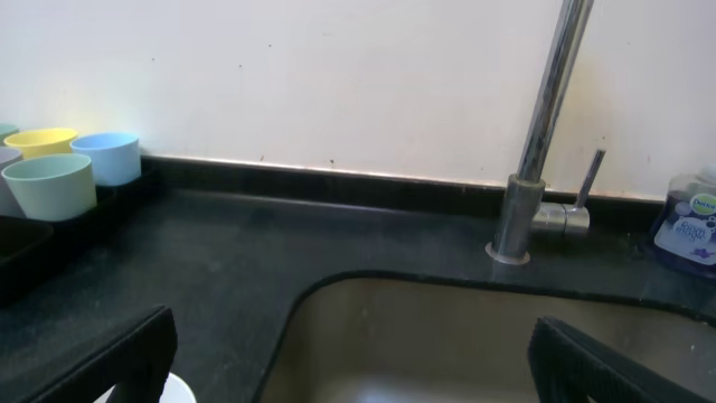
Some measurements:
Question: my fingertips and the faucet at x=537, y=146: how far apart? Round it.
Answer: Measured at the fingertips, my distance to the faucet at x=537, y=146 is 32cm.

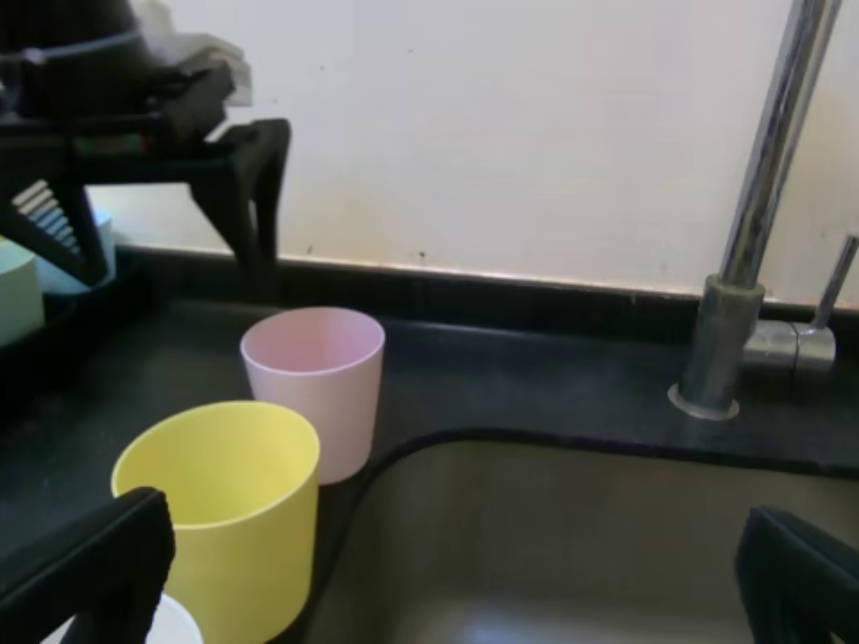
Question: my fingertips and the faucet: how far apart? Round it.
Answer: Measured at the fingertips, my distance to the faucet is 32cm.

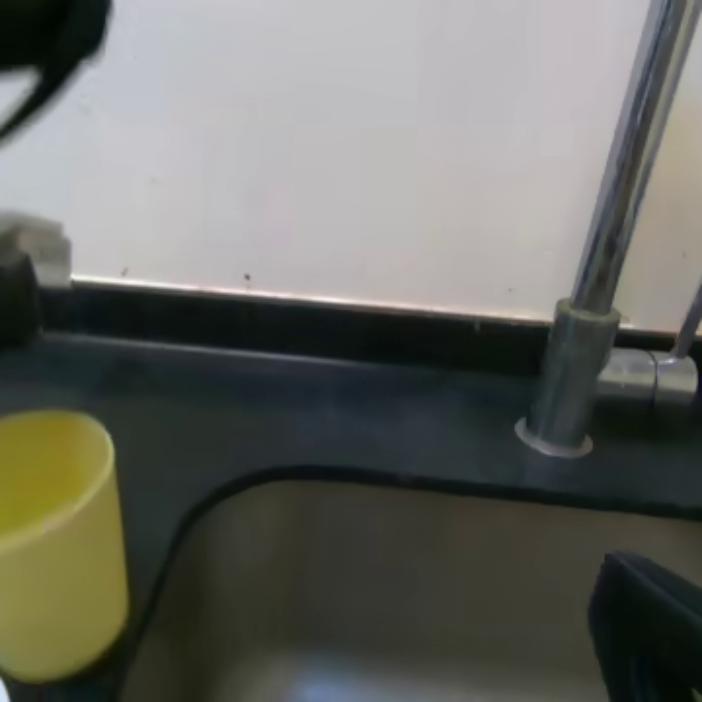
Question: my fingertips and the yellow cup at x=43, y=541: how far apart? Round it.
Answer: Measured at the fingertips, my distance to the yellow cup at x=43, y=541 is 14cm.

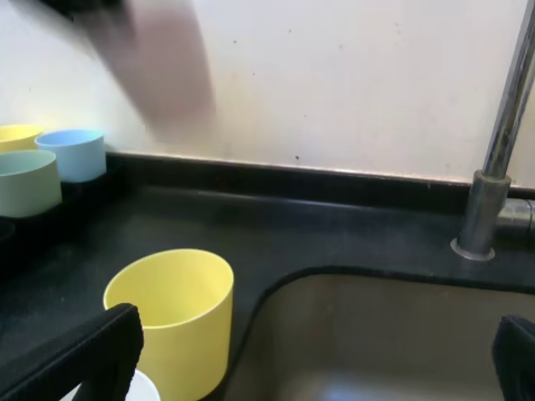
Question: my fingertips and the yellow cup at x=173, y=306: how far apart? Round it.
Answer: Measured at the fingertips, my distance to the yellow cup at x=173, y=306 is 20cm.

